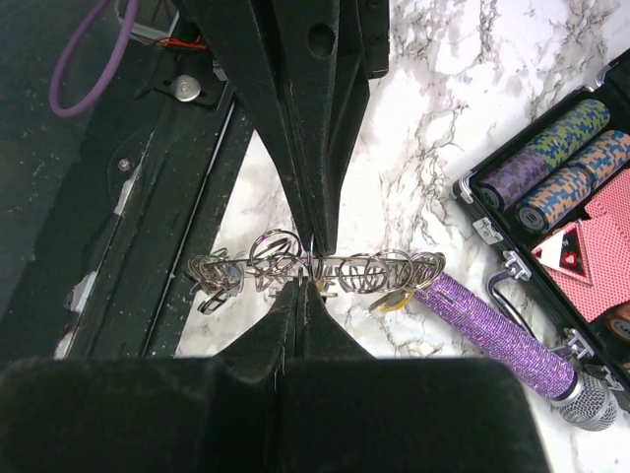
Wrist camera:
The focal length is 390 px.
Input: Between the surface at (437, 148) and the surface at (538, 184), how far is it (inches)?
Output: 4.4 inches.
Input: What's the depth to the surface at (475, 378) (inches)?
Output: 1.3 inches.
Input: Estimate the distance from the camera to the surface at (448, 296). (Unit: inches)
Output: 14.2 inches.
